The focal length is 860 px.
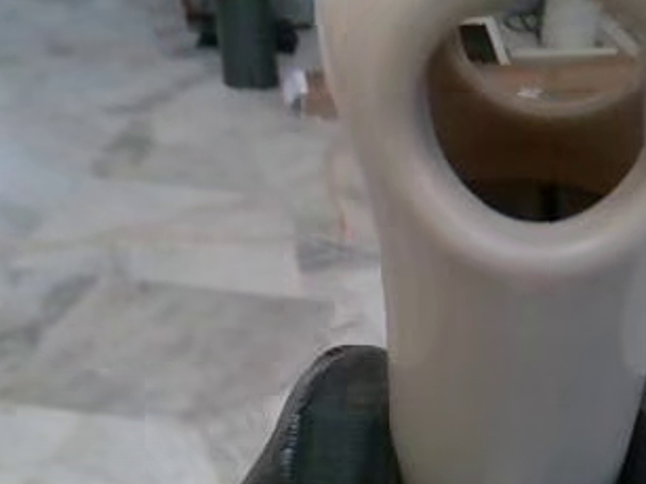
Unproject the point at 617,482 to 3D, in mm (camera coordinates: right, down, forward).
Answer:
(26, 21, 71)

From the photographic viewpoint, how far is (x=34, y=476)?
1.055 meters

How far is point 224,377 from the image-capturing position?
3.897 ft

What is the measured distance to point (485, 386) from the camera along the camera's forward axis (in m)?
0.062

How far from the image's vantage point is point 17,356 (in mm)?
1239

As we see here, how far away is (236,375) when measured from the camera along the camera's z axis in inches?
46.89

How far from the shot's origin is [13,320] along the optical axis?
130.2 centimetres

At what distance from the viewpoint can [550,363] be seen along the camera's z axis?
60 mm

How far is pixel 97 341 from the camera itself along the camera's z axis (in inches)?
49.59

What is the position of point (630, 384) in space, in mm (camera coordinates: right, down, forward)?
(25, 11, 67)

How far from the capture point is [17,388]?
1187mm
